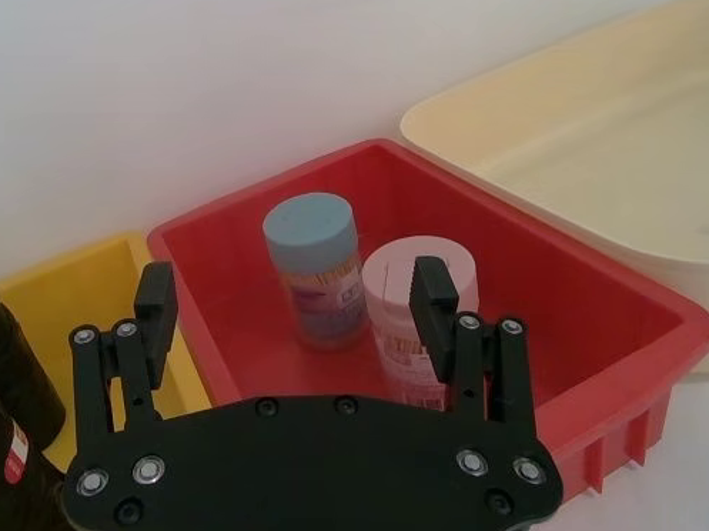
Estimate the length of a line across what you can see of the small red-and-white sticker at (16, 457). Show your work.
Actual size ≈ 1.8 cm
Edge pixels: (11, 482), (23, 431)
Apparent size = √((23 - 11)² + (482 - 431)²) = 52 px
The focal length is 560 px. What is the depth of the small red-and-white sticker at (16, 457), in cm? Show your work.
Distance = focal length · actual size / apparent size = 560 · 1.8 / 52 = 19.4 cm
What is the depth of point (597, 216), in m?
0.376
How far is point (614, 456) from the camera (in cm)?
21.4
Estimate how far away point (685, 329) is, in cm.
19.9
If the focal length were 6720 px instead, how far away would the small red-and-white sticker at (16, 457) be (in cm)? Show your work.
Distance = focal length · actual size / apparent size = 6720 · 1.8 / 52 = 232.6 cm
